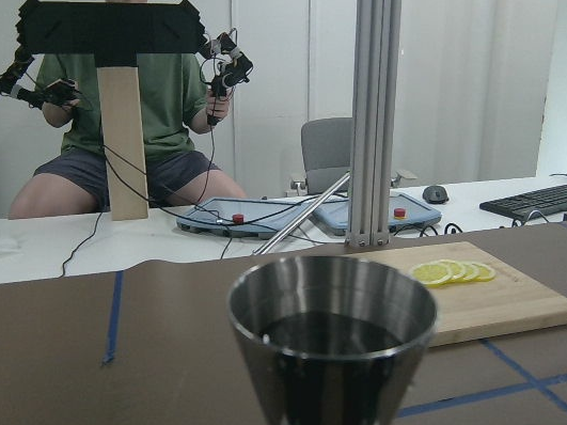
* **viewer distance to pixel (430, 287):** 0.64 m.
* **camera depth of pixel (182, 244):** 1.14 m.
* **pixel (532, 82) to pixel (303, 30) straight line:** 1.18 m.
